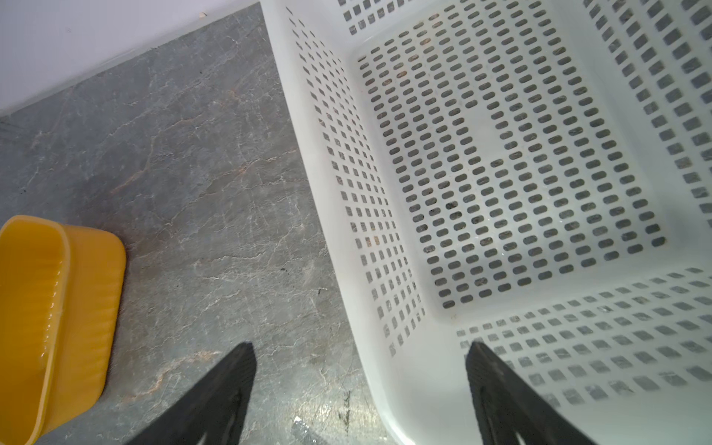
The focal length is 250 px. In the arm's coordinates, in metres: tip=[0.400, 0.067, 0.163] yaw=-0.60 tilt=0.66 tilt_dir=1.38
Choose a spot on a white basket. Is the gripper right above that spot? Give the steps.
White basket: pixel (346, 192)
Spot straight below the gripper: (387, 314)
Gap right in the picture ≈ -0.028 m
Gap up in the picture ≈ 0.074 m
Picture right, in the arm's axes = (cos(yaw), sin(yaw)) = (cos(-0.60), sin(-0.60)) = (0.825, -0.565)
Picture up, in the arm's axes = (-sin(yaw), cos(yaw)) = (0.565, 0.825)
Move = gap right · picture right + gap up · picture up = -0.028 · (0.825, -0.565) + 0.074 · (0.565, 0.825) = (0.019, 0.077) m
Goal = tip + move = (0.400, 0.067) + (0.019, 0.077) = (0.419, 0.144) m
Distance to move = √(0.019² + 0.077²) = 0.079 m
Lined up (within 0.02 m)? 0.079 ≥ 0.02, so no
